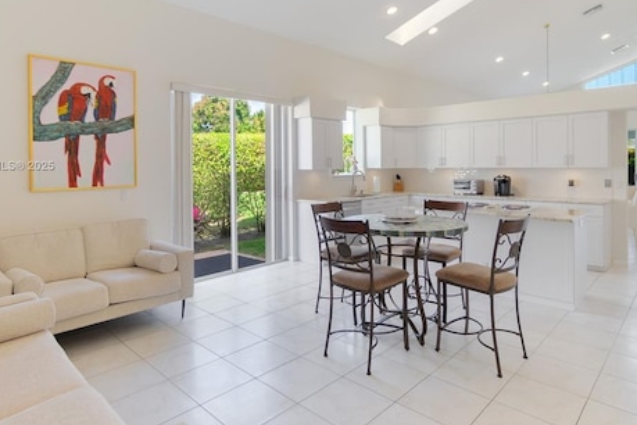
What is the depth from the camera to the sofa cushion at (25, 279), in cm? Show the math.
Opposite edges: (8, 277), (43, 281)
Real size parallel to the image plane ≈ 25.2 cm
Size in pixels = √((43 - 8)² + (281 - 277)²) = 35 px
Focal length ≈ 410 px
Depth = focal length × real size / size in pixels = 410 × 25.2 / 35 = 295.2 cm
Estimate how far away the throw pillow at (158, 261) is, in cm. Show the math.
Opposite edges: (134, 257), (177, 266)
Real size parallel to the image plane ≈ 39.4 cm
Size in pixels = √((177 - 134)² + (266 - 257)²) = 44 px
Depth = focal length × real size / size in pixels = 410 × 39.4 / 44 = 367.1 cm
